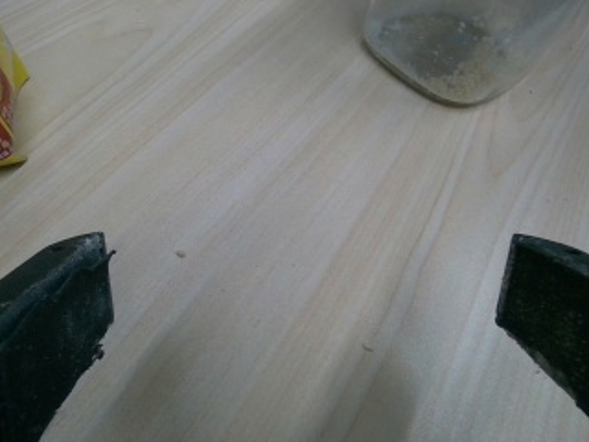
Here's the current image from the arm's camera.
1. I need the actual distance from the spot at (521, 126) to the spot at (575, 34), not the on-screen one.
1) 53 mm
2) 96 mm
2)
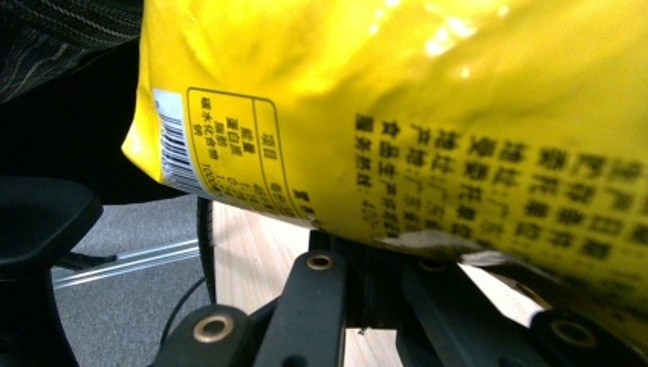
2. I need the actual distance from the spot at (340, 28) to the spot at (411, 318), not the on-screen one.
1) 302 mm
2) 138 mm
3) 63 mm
3)
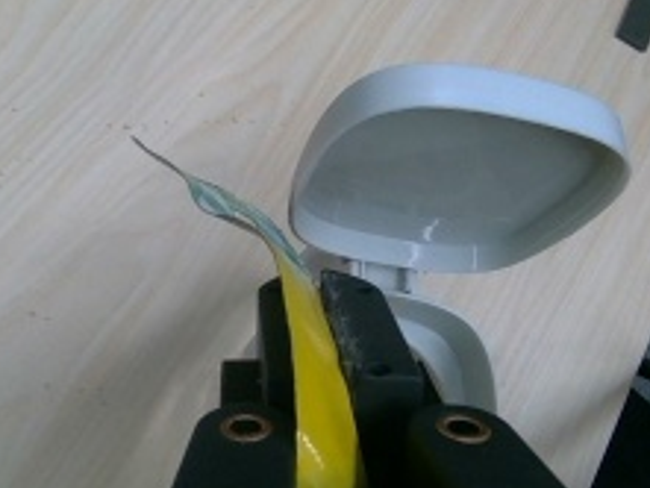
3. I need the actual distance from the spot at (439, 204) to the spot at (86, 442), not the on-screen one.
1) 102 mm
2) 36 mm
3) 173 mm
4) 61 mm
3)
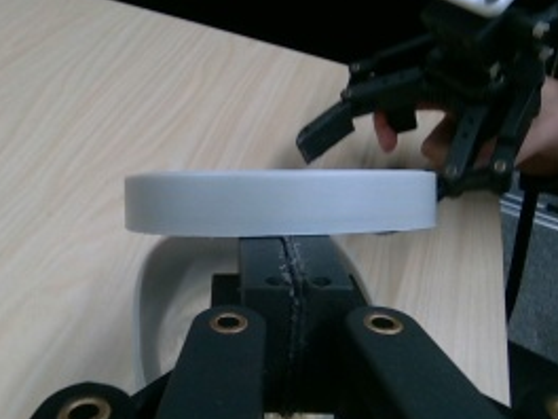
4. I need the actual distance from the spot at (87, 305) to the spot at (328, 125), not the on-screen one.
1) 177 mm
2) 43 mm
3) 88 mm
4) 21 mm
1)
